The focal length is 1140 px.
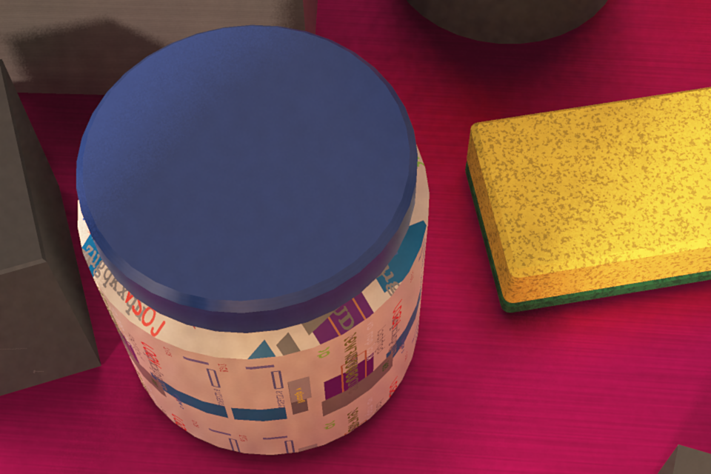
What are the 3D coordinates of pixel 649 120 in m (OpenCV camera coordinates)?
(0.093, -0.037, 0.363)

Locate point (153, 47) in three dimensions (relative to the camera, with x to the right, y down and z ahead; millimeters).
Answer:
(-67, -63, 379)

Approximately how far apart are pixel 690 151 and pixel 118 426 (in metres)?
0.20

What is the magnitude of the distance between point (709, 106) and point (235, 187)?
0.17 metres

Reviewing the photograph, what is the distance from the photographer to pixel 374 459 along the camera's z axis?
0.34 metres

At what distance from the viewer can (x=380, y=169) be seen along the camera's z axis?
0.894 feet

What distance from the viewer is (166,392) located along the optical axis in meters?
0.31

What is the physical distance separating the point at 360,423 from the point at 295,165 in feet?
0.32

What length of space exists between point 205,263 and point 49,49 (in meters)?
0.15

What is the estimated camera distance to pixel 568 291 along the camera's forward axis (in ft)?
1.16

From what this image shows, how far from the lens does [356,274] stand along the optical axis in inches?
10.29

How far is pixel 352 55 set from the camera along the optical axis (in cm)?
28.9

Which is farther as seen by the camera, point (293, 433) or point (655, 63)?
point (655, 63)

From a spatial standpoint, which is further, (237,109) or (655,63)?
(655,63)

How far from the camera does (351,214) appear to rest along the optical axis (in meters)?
0.27

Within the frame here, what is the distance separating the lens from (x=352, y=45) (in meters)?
0.41

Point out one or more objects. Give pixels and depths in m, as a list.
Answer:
- jar (258,234): 0.264 m

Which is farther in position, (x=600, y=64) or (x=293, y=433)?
(x=600, y=64)
